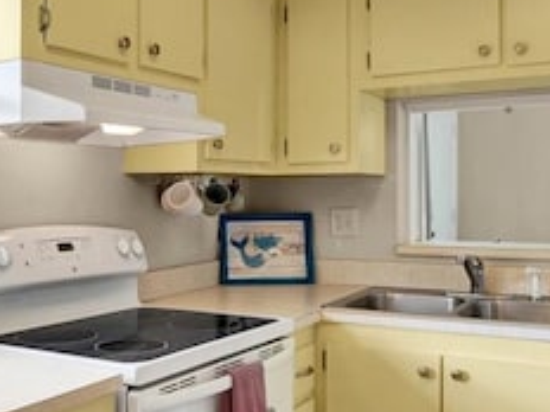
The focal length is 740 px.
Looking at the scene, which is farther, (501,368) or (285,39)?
(285,39)

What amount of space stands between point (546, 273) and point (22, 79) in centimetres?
200

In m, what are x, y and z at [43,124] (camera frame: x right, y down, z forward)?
(-0.59, -0.21, 1.85)

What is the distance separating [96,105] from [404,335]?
1.21m

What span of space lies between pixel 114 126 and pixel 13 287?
544 millimetres

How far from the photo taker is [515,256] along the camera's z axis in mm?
2894

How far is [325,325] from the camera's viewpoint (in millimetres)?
2512

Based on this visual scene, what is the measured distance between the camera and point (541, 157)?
2999 mm

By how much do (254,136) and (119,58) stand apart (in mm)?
812

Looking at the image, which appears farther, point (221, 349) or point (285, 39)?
point (285, 39)

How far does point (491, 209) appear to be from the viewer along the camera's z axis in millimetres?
3070

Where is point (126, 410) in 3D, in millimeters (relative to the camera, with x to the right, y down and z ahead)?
(-330, 451, 1614)

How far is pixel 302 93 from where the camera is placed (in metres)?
2.95

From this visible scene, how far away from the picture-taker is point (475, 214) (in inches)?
122

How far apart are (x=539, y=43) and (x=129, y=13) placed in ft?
4.51

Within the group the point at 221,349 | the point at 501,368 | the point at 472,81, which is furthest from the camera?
the point at 472,81

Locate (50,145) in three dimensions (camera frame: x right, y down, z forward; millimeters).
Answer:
(-711, -191, 2286)

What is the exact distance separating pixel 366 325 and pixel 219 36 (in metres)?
1.11

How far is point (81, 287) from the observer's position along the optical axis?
2.30m

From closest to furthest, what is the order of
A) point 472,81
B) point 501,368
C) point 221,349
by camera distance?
point 221,349, point 501,368, point 472,81

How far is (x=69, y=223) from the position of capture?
2365 mm

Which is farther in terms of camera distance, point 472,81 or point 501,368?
point 472,81

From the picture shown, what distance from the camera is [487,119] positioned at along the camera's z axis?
309 centimetres
